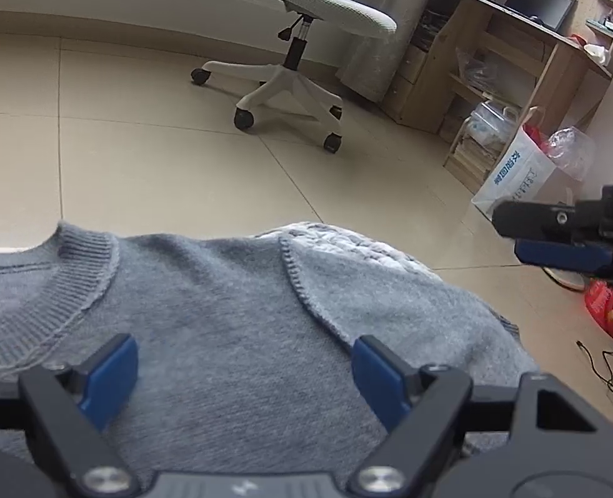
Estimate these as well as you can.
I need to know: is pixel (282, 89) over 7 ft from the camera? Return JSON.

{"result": false}

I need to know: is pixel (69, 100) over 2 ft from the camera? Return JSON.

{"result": true}

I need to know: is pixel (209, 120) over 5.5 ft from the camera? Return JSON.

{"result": false}

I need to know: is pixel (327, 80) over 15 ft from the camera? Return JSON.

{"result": false}

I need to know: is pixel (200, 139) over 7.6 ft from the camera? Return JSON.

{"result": false}

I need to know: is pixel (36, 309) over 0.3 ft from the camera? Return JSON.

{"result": true}

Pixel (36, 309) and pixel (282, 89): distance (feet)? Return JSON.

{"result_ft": 4.8}

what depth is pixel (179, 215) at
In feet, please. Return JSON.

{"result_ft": 3.0}

